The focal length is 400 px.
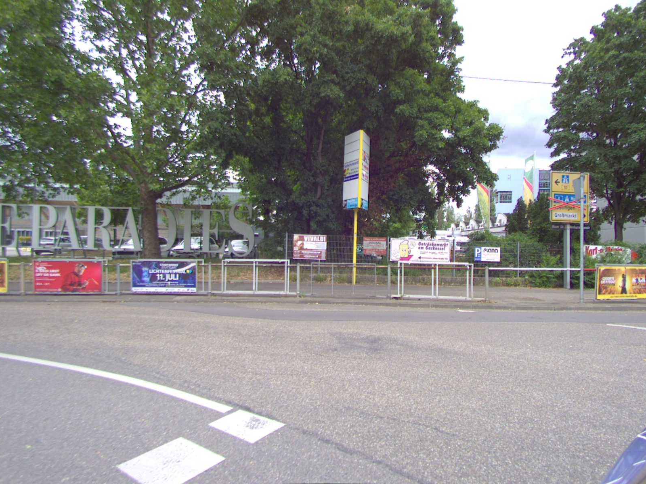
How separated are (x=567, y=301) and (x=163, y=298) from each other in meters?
11.0

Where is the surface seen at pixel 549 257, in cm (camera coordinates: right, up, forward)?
(831, -55, 1459)

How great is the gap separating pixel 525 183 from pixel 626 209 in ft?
30.6

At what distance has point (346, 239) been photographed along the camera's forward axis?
675 inches

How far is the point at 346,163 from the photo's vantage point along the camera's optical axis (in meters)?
14.0

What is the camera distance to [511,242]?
50.3 feet

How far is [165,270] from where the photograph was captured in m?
11.5

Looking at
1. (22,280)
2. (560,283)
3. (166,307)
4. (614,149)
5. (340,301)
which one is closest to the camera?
(166,307)

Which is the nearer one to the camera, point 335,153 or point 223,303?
point 223,303

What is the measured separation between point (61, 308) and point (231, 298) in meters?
3.97

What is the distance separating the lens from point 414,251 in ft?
48.0

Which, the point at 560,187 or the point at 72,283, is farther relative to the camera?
the point at 560,187

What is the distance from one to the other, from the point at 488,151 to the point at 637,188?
8056mm

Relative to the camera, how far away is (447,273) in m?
15.0

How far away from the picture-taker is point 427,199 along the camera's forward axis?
62.2 ft

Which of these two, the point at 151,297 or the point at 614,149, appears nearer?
the point at 151,297

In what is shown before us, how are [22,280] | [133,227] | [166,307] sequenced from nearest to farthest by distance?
[166,307] → [22,280] → [133,227]

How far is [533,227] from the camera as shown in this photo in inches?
627

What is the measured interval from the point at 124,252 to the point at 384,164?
1436cm

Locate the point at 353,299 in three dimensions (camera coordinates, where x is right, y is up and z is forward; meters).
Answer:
(0.84, -1.49, 10.86)

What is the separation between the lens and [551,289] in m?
13.4

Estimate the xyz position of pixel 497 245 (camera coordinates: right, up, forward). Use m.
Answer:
(6.75, -0.13, 15.42)

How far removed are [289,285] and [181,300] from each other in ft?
11.6
